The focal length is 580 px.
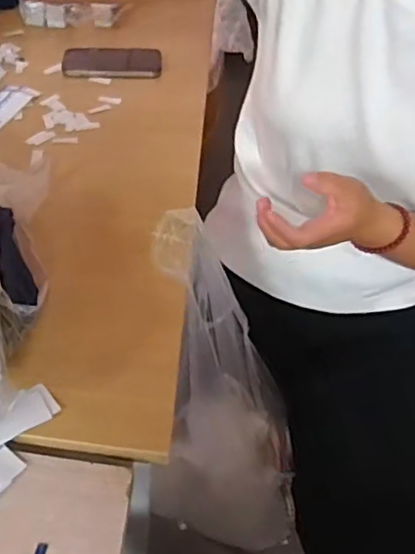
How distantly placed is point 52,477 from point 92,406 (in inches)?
2.82

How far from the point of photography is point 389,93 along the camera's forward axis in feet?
2.054

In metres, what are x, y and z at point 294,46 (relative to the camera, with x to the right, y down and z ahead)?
(0.086, -0.242, 0.638)

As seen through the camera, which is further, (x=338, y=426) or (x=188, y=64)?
(x=188, y=64)

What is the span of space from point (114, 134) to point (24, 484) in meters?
0.482

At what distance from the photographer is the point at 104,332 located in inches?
21.73

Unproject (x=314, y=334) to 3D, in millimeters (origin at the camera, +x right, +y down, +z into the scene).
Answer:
(136, 77, 812)

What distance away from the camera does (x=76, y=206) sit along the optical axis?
0.654 metres

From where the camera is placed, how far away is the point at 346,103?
64.0cm

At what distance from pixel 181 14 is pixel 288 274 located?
505mm

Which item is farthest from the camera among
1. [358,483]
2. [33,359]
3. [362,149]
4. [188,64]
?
[188,64]

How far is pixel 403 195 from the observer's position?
666mm

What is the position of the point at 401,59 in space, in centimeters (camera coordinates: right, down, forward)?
(18.4, -21.4, 61.5)

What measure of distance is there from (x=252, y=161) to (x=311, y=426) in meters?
0.364

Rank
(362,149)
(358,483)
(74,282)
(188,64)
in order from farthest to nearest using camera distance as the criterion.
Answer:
(188,64) → (358,483) → (362,149) → (74,282)

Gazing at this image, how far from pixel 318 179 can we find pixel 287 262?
0.696ft

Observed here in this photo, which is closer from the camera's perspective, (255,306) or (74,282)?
(74,282)

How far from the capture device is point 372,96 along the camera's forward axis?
628 mm

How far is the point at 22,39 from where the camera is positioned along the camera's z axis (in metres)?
0.953

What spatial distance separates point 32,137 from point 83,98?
114 mm

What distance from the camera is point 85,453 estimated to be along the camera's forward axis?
18.26 inches

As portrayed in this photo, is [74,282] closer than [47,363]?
No

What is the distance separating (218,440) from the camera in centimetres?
68.0
